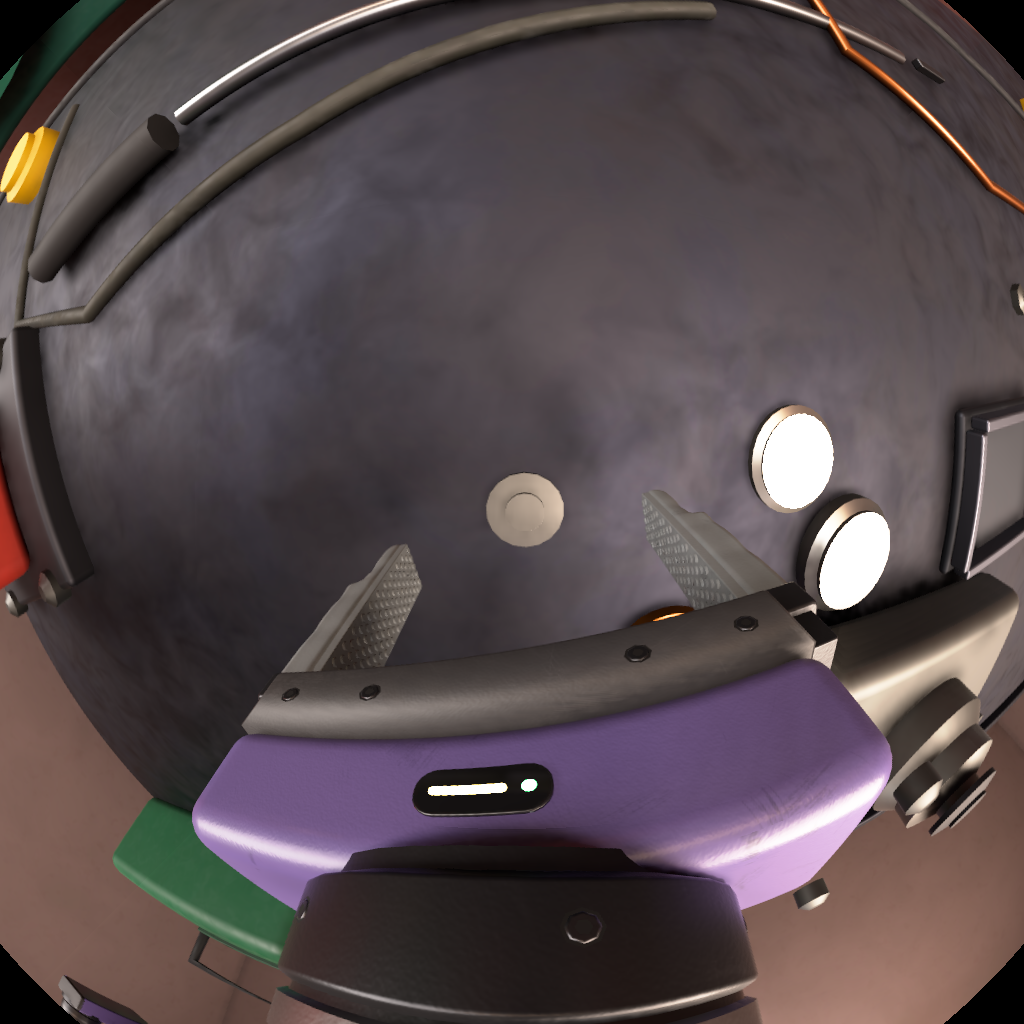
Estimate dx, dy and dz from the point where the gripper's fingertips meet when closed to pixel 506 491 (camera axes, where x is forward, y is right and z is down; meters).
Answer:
(0.039, -0.010, -0.026)

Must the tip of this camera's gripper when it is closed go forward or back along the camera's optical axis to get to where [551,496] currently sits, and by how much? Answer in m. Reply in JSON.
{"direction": "forward", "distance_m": 0.039}

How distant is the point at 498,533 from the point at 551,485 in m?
0.04

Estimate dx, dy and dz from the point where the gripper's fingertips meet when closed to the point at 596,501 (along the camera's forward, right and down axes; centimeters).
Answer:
(4.2, 4.1, -2.0)

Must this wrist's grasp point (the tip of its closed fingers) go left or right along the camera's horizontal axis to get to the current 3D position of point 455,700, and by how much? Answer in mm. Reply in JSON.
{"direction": "left", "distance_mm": 17}

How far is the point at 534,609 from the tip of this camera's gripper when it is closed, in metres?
0.08

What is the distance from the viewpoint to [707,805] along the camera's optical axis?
3.3 cm

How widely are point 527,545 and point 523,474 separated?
42 mm

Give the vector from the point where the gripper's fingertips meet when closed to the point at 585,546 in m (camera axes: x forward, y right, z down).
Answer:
(0.051, 0.037, 0.006)

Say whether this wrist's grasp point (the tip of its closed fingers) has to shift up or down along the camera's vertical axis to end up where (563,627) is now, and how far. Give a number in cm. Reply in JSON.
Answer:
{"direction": "down", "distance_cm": 6.1}

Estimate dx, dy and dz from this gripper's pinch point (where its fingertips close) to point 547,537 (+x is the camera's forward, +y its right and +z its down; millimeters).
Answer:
(47, 14, 1)

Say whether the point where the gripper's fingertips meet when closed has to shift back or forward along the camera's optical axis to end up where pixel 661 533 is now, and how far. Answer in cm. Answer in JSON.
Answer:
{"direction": "back", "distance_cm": 3.5}

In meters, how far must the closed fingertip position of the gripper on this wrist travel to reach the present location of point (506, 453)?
0.06

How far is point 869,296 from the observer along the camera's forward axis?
173 mm

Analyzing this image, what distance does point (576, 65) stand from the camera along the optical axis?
13.7 centimetres

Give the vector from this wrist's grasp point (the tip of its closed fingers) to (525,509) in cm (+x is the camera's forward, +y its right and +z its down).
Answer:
(3.9, 0.1, -1.6)

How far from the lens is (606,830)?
3.4 centimetres

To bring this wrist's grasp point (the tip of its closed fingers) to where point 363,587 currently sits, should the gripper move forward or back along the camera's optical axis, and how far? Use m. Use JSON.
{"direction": "back", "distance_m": 0.039}

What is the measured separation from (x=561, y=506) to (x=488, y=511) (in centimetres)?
4.1

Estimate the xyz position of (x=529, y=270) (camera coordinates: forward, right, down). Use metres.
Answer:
(0.188, 0.009, -0.128)
